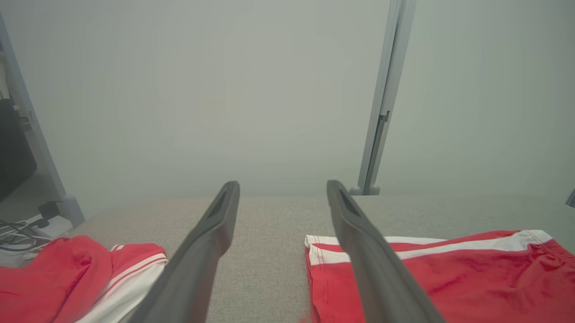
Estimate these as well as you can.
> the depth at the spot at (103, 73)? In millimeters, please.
Maybe 551 mm.
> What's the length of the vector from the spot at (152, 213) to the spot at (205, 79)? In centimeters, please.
I get 38.1 cm.
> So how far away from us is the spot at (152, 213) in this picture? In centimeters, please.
Roughly 40.2 cm.
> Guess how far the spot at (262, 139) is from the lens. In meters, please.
Depth: 0.680 m.
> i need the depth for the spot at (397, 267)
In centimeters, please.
Roughly 6.3 cm.
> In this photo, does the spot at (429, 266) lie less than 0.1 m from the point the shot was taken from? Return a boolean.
false
